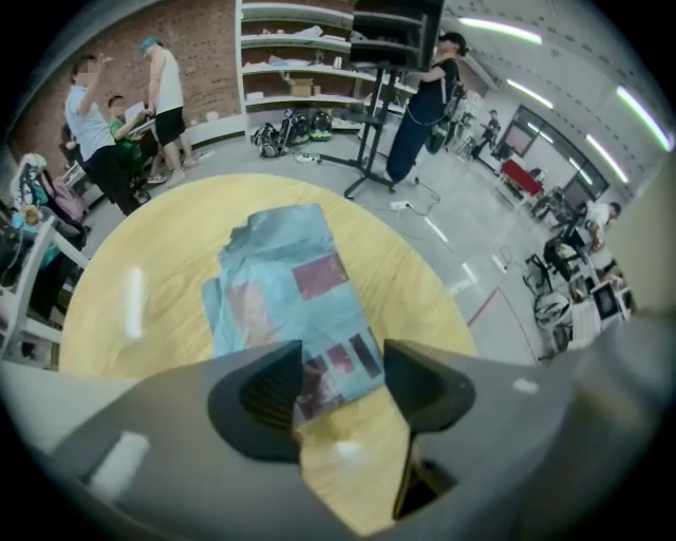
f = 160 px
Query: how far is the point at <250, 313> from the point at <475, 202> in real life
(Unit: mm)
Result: Roughly 2830 millimetres.
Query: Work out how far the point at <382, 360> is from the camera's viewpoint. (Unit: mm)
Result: Roughly 102 millimetres.
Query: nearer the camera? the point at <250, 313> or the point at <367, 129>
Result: The point at <250, 313>.
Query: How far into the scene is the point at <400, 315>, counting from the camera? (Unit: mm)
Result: Roughly 130 millimetres.
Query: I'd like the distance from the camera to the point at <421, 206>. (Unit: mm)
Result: Roughly 1455 millimetres.
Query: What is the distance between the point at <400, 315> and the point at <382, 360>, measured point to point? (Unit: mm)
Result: Roughly 43 millimetres.
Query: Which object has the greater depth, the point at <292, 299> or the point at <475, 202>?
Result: The point at <475, 202>.
